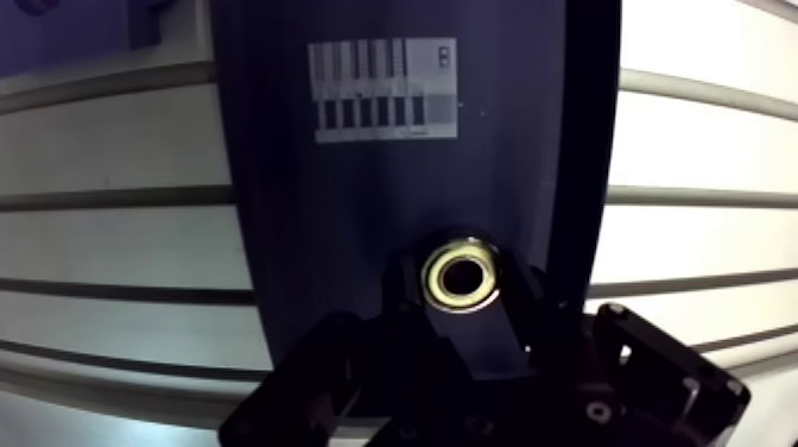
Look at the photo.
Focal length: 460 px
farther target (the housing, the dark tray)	the dark tray
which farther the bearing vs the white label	the bearing
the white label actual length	5.0 centimetres
